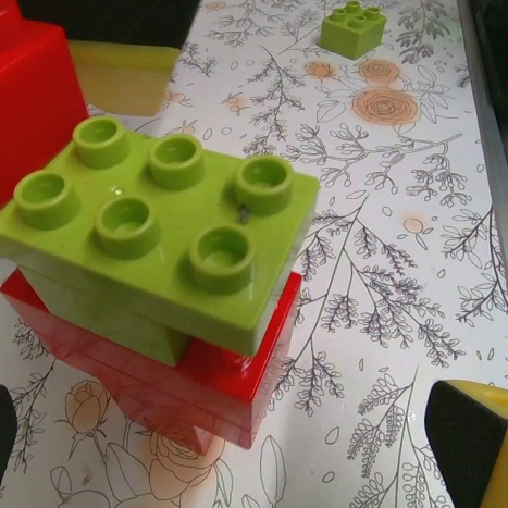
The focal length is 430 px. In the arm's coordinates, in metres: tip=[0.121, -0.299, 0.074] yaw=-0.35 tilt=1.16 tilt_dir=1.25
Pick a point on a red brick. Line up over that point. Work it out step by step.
Red brick: at (218, 388)
Where the gripper would land: (218, 402)
Error right in the image ≈ 0.001 m
Error up in the image ≈ -0.002 m
Image right, in the arm's axes = (cos(yaw), sin(yaw)) = (cos(-0.35), sin(-0.35)) = (0.939, -0.343)
Image up, in the arm's axes = (-sin(yaw), cos(yaw)) = (0.343, 0.939)
Move = error right × image right + error up × image up = 0.001 × (0.939, -0.343) + (-0.002) × (0.343, 0.939) = (0.000, -0.002) m
Target = tip + move = (0.121, -0.299) + (0.000, -0.002) = (0.121, -0.301) m
Length of the move = √(0.000² + (-0.002)²) = 0.002 m
Lined up before the move (within 0.02 m)? 0.002 < 0.02, so yes
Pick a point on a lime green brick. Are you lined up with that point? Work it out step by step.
Lime green brick: at (174, 231)
Where the gripper would land: (218, 402)
Error right in the image ≈ -0.003 m
Error up in the image ≈ 0.009 m
Image right, in the arm's axes = (cos(yaw), sin(yaw)) = (cos(-0.35), sin(-0.35)) = (0.939, -0.343)
Image up, in the arm's axes = (-sin(yaw), cos(yaw)) = (0.343, 0.939)
Move = error right × image right + error up × image up = -0.003 × (0.939, -0.343) + 0.009 × (0.343, 0.939) = (0.000, 0.009) m
Target = tip + move = (0.121, -0.299) + (0.000, 0.009) = (0.121, -0.290) m
Length of the move = √(0.000² + 0.009²) = 0.009 m
Lined up (within 0.02 m)? 0.009 < 0.02, so yes
